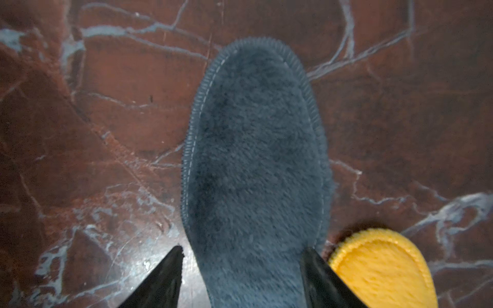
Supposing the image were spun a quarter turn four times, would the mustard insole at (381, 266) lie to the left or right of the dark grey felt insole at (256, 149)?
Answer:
right
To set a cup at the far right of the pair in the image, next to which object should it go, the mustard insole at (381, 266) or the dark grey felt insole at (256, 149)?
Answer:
the mustard insole
